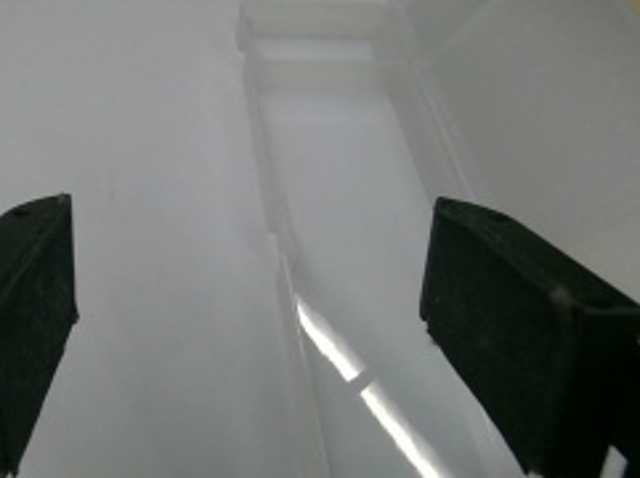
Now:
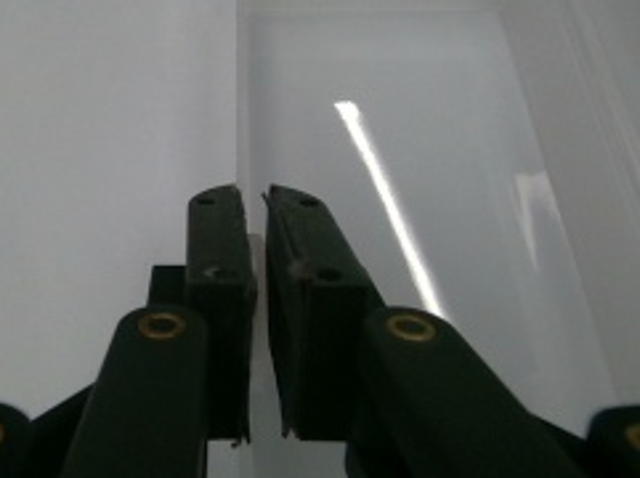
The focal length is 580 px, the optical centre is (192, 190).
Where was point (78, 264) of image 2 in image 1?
out of view
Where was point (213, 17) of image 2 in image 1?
out of view
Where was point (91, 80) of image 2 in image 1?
out of view
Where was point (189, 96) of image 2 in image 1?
out of view
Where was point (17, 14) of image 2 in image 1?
out of view
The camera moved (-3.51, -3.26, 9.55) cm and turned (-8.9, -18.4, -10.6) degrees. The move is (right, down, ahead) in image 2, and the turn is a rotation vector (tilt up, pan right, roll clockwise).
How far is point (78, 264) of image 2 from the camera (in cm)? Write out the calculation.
In image 1: out of view, so can't triangulate
Estimated depth ≈ 12.9 cm
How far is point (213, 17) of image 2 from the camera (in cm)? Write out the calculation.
In image 1: out of view, so can't triangulate
Estimated depth ≈ 16.0 cm
